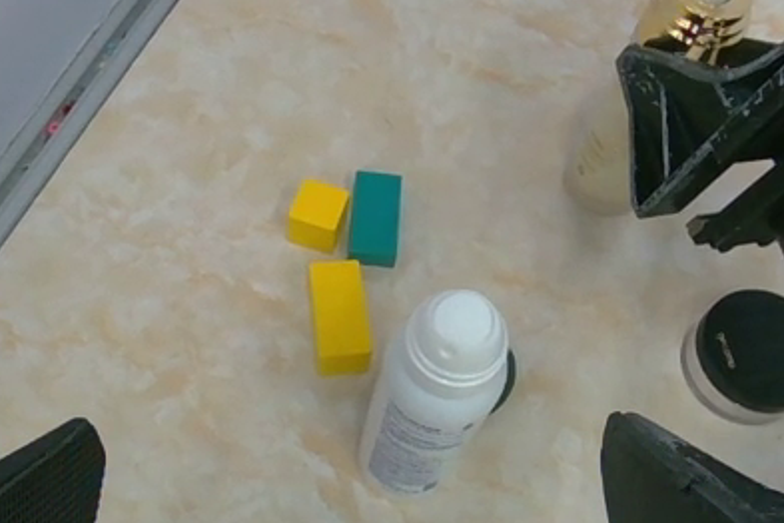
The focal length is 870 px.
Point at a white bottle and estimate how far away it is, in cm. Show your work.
Location: (445, 358)
Opposite edges: (385, 357), (478, 426)
Span in the image = sqrt((478 - 385)^2 + (426 - 357)^2) = 116 px
True span ≈ 3.9 cm
Depth = focal length * true span / span in the image = 870 * 3.9 / 116 = 29.2 cm
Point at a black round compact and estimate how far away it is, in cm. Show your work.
Location: (757, 364)
Opposite edges: (720, 298), (782, 412)
Span in the image = sqrt((782 - 720)^2 + (412 - 298)^2) = 130 px
True span ≈ 6.1 cm
Depth = focal length * true span / span in the image = 870 * 6.1 / 130 = 40.8 cm
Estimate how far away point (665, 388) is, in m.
0.43
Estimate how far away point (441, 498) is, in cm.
40.2
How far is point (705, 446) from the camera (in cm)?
42.1
